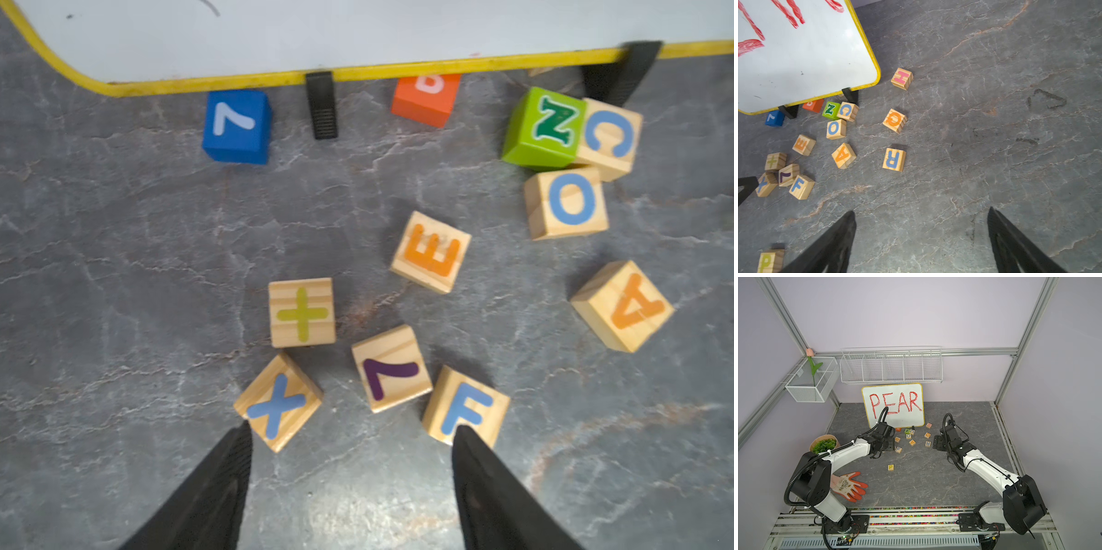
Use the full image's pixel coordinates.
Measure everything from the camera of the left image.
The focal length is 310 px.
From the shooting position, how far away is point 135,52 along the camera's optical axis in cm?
13.1

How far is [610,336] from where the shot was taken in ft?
0.527

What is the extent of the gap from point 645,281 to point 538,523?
14.4 centimetres

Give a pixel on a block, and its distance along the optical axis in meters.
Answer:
(623, 306), 0.157 meters

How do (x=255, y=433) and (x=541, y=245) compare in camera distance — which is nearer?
(x=255, y=433)

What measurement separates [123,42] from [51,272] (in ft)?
0.375

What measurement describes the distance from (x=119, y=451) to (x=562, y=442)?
22.2 centimetres

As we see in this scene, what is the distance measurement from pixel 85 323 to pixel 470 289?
0.661ft

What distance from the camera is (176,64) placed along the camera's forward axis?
137mm

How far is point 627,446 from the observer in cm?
16.6

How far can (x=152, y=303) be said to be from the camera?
0.152 m

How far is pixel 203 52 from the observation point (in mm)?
134

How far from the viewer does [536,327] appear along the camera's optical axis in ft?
0.550

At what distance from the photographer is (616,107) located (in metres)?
0.172

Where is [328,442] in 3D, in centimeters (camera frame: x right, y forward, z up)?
(-2.0, 15.4, -7.8)

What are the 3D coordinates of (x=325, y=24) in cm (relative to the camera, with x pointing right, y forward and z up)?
(-1.9, 13.3, 10.3)
